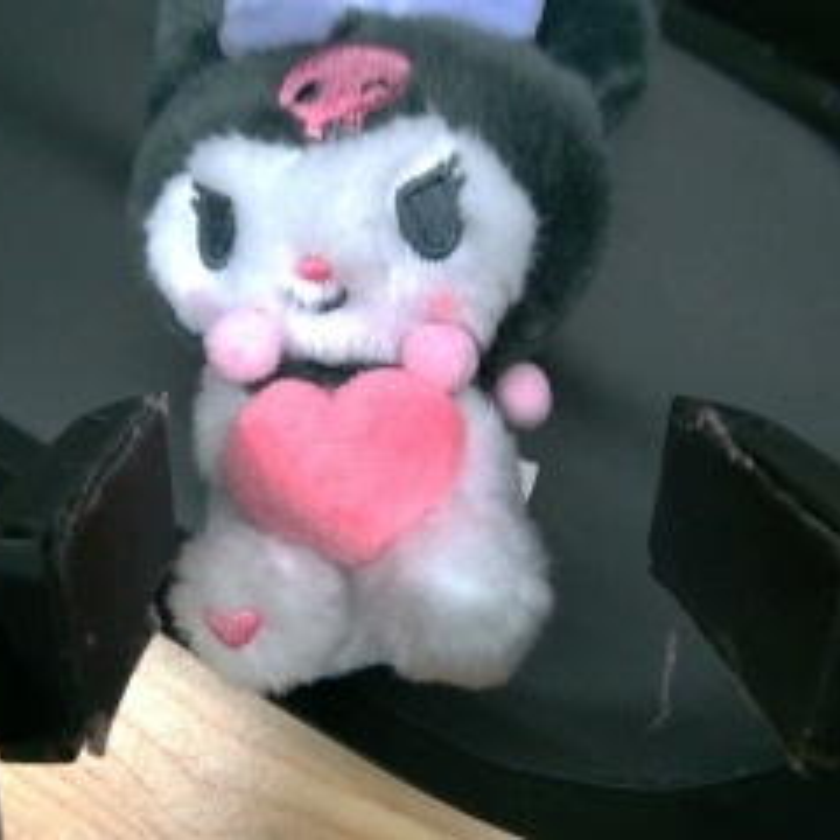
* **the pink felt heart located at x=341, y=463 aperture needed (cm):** 2.8
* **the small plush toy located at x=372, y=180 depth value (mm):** 105
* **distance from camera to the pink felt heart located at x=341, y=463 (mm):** 96
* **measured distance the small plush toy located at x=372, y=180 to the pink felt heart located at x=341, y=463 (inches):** 1.6
